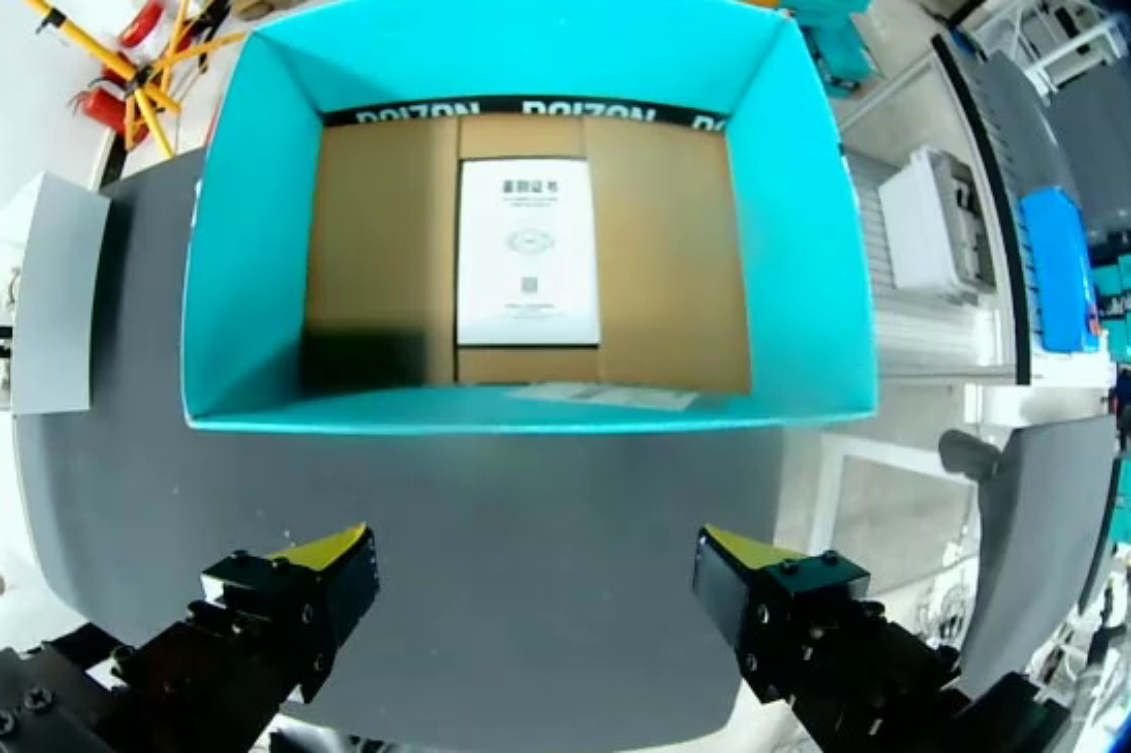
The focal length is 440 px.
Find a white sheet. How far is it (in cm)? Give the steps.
Position in the image: (528, 255)
Edges: (460, 253), (594, 251)
Size in pixels = sqrt((594 - 460)^2 + (253 - 251)^2) = 134 px
Physical size: about 11.1 cm
Depth = focal length * physical size / size in pixels = 440 * 11.1 / 134 = 36.4 cm
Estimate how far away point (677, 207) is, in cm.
34.6
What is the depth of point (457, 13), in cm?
21.9
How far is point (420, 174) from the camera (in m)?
0.34
